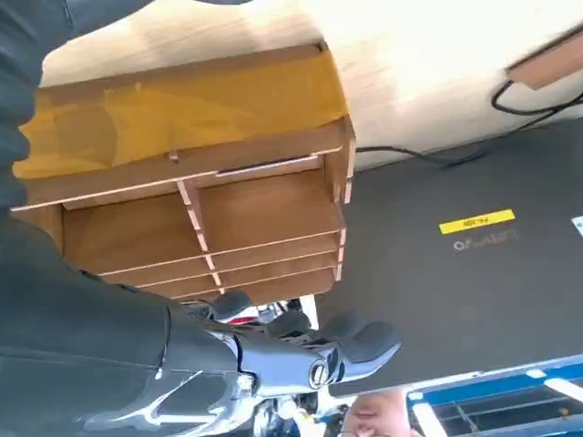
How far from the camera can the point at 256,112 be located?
24.4cm

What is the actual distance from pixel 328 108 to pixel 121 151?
0.421ft

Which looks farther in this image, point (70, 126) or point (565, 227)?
point (565, 227)

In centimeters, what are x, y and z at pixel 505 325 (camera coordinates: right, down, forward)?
(19.6, 9.8, 35.7)

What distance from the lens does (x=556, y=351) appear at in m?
0.336

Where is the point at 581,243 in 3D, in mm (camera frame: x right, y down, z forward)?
(285, 25, 382)

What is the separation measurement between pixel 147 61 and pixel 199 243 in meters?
0.128

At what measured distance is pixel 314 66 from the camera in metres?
0.249

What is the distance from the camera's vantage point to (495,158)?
463mm

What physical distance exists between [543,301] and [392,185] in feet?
0.654

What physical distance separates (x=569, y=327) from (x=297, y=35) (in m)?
0.336

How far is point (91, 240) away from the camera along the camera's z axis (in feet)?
0.996

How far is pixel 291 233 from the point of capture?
0.953 ft

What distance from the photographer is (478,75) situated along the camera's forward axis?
334 millimetres

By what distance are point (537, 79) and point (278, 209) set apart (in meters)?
0.256

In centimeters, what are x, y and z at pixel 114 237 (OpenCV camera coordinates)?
(-13.6, 1.4, 30.3)

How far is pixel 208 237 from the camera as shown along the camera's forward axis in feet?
0.957

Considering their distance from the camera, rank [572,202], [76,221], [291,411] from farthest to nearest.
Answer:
1. [291,411]
2. [572,202]
3. [76,221]

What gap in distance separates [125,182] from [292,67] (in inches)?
4.92

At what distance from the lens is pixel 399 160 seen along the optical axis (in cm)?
49.3

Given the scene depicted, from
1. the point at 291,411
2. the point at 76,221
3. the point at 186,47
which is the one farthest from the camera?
the point at 291,411

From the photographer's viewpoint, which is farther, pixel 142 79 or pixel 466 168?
pixel 466 168

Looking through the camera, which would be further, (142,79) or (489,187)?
(489,187)
